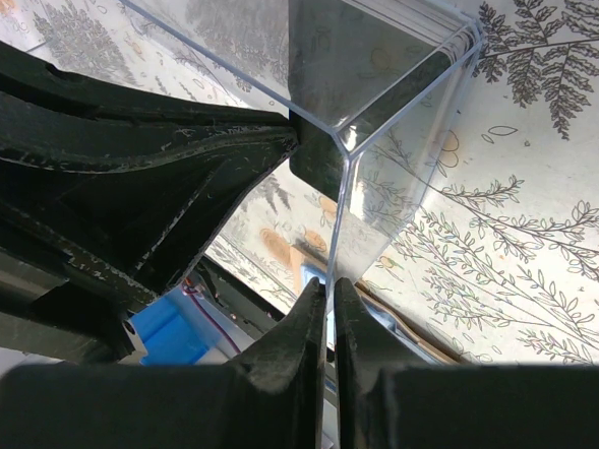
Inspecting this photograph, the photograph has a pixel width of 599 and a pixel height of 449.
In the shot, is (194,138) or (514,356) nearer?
(194,138)

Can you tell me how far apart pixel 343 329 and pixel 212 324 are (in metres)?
0.665

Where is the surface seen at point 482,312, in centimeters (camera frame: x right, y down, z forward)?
(8.5, 4.1, 19.8)

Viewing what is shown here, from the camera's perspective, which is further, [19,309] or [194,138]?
[194,138]

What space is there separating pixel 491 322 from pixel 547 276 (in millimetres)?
50

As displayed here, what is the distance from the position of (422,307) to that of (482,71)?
14.1 cm

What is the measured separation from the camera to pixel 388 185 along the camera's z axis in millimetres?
157

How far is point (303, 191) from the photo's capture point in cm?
24.4

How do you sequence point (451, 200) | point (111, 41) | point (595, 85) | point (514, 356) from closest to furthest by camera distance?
1. point (595, 85)
2. point (451, 200)
3. point (514, 356)
4. point (111, 41)

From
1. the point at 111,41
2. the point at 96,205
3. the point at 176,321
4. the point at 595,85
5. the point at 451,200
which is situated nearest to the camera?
the point at 595,85

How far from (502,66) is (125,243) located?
0.122m

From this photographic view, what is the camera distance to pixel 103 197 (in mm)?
126

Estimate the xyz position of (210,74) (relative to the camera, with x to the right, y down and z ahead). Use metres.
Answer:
(-0.046, -0.078, 0.234)

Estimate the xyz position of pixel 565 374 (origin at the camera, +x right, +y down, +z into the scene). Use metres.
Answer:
(0.020, 0.011, 0.031)

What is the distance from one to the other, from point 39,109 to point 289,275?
256 millimetres

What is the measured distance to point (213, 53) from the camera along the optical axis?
0.698 ft

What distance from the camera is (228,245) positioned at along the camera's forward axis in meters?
0.404

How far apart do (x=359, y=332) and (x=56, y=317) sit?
8.0 centimetres

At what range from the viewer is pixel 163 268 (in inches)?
6.16

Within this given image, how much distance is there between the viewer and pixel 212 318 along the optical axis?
689mm

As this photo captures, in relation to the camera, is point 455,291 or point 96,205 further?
point 455,291

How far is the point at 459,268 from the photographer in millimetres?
190

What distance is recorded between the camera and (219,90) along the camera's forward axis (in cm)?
24.1
